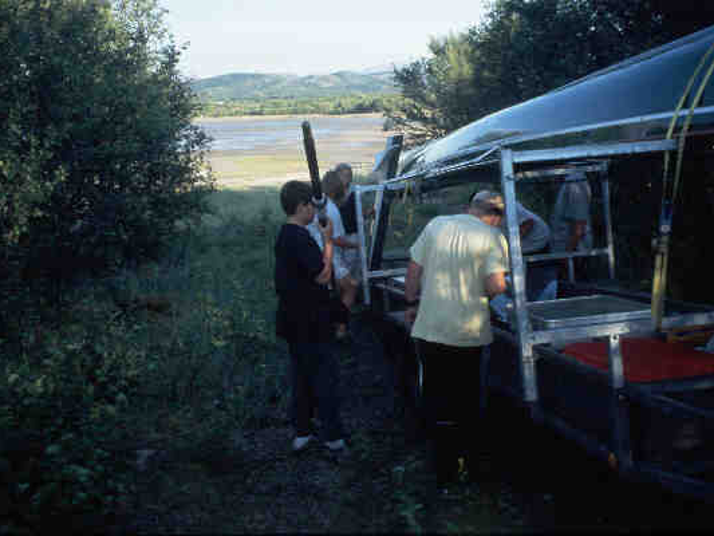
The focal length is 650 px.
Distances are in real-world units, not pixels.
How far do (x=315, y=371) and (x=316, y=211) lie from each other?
1319mm

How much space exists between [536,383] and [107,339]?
16.0ft

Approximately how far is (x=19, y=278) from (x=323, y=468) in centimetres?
458

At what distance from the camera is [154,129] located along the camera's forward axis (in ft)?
34.3

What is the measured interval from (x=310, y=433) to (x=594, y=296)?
104 inches

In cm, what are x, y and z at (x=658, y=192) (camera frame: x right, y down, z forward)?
(485, -122, 1058)

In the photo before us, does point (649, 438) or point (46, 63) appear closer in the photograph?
point (649, 438)

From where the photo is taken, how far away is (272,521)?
382 cm

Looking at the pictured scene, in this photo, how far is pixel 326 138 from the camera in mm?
59647

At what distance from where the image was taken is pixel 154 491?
14.0 feet

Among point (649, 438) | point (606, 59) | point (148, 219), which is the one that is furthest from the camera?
point (606, 59)

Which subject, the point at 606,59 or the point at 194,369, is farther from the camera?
the point at 606,59

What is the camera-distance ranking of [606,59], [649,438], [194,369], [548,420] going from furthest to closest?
1. [606,59]
2. [194,369]
3. [548,420]
4. [649,438]

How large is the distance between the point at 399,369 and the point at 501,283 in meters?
2.50

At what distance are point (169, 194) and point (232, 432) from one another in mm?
7240

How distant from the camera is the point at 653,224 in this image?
1059 centimetres

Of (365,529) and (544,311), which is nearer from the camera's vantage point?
(365,529)

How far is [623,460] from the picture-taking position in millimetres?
3292

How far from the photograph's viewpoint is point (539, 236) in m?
6.78

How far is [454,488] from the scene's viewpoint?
404cm

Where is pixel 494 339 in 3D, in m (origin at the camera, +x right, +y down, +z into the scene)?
(0.99, 0.52, 4.72)

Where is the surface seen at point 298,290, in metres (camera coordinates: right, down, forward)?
(-0.40, 0.15, 4.40)

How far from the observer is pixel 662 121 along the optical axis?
4.25 metres
